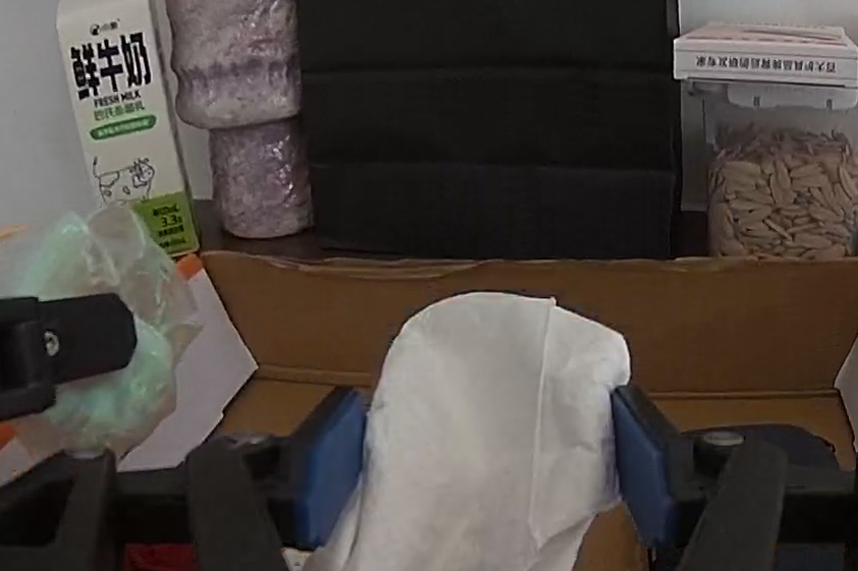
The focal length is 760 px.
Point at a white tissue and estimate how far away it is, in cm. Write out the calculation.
Pixel: (487, 476)
Opposite edges: (368, 431), (592, 518)
Size in pixels = √((592 - 368)² + (518 - 431)²) = 240 px
True size ≈ 4.0 cm
Distance = focal length · true size / size in pixels = 760 · 4.0 / 240 = 12.7 cm
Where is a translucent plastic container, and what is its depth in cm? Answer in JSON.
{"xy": [788, 146], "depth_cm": 42.7}
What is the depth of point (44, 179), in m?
0.79
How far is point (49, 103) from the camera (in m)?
0.74
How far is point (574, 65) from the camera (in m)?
0.46
